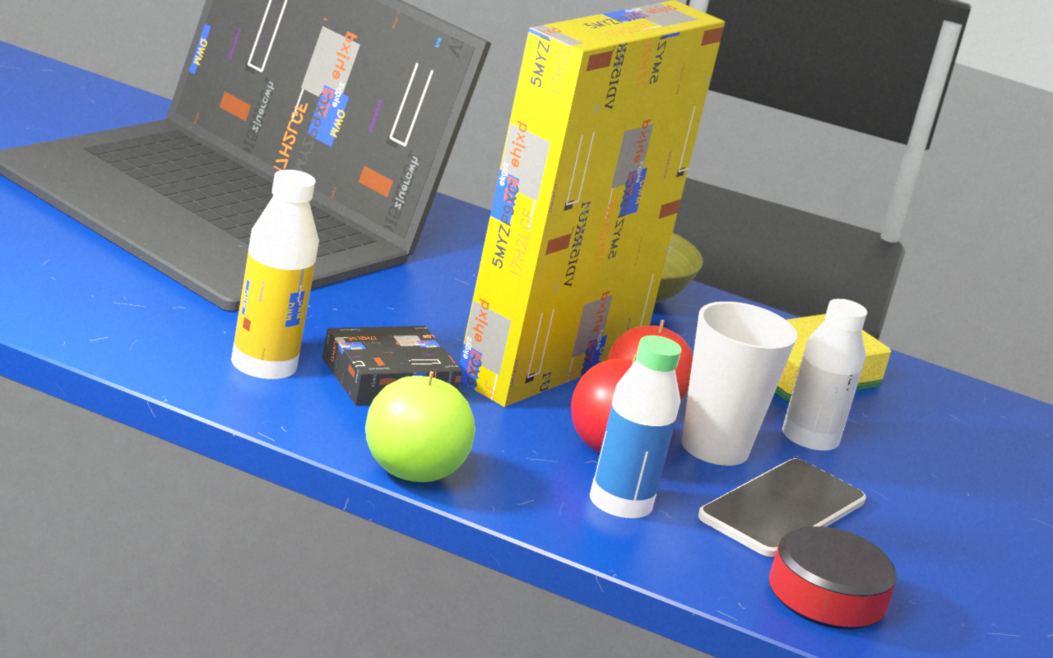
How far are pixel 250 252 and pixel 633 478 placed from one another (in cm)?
33.5

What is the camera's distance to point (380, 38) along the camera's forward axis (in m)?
1.928

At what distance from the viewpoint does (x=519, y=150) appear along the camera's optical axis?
163.9 cm

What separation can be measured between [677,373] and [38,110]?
2.334 ft

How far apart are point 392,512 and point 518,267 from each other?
22.4cm

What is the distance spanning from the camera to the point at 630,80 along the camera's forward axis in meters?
1.648

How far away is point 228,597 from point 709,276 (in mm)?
821

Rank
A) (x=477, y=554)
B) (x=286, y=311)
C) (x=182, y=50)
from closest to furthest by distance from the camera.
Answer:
(x=477, y=554), (x=286, y=311), (x=182, y=50)

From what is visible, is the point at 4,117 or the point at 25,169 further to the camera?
the point at 4,117

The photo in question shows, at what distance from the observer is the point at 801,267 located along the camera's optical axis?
3266mm

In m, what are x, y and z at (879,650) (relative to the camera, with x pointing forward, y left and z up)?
(1.496, -0.240, -0.219)

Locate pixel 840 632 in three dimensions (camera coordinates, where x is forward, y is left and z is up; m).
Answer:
(1.506, -0.216, -0.209)

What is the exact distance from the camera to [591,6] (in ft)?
19.192

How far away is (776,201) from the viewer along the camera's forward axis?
4811 mm

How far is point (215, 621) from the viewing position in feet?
9.691

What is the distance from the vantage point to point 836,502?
1.657 m

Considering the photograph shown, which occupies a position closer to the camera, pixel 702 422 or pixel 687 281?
pixel 702 422

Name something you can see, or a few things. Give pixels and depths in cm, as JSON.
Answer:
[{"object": "bottle", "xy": [828, 378], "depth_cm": 172.2}]
